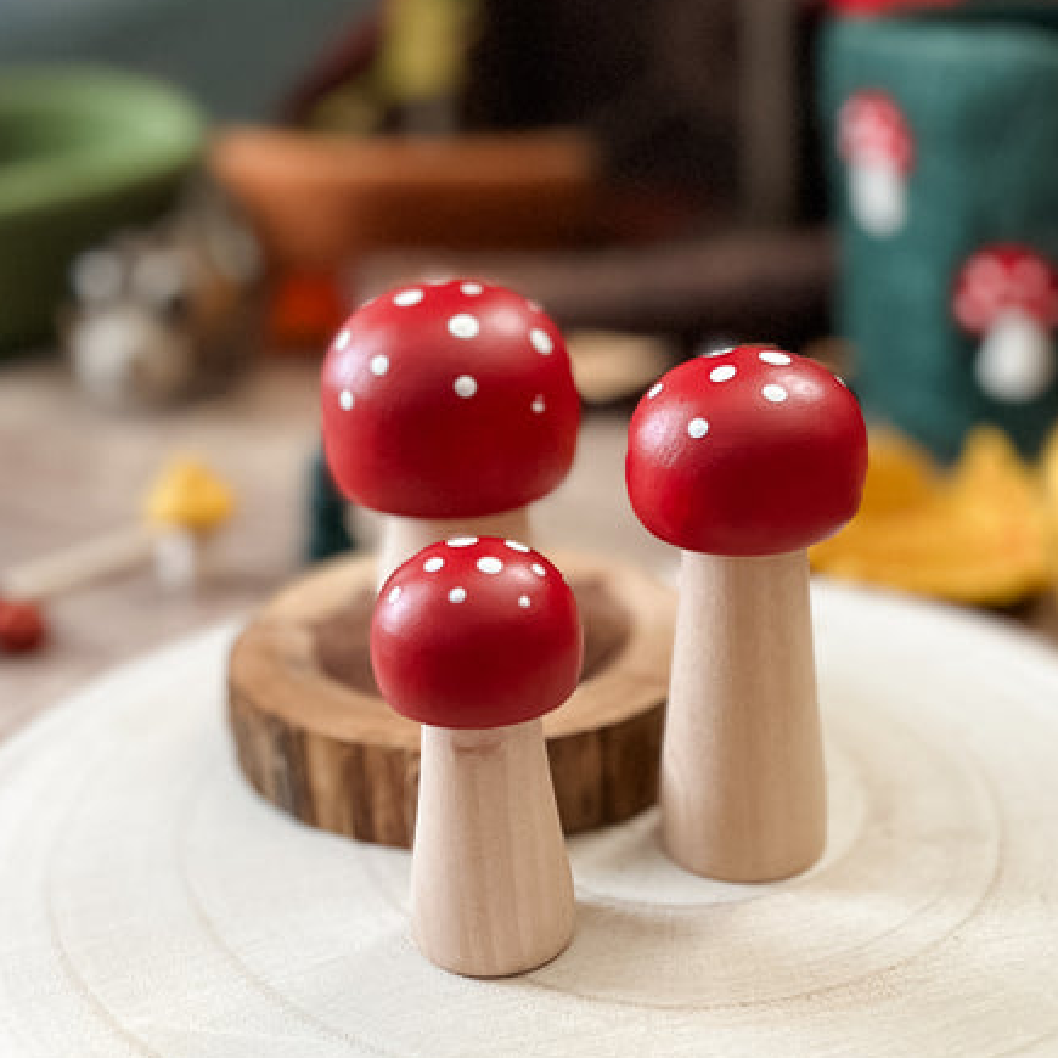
The estimated depth of the tall wooden mushroom toy near (743,594) from the camera is 0.45 metres.
End to end, the tall wooden mushroom toy near (743,594) spans about 0.09 metres.
For the red mushroom cap near (448,402), the width is 0.05 metres.
Between the red mushroom cap near (448,402) and the wood slice platform near (375,747), the distance is 0.07 metres.
The actual length of the wood slice platform near (375,747) is close to 0.08 metres.
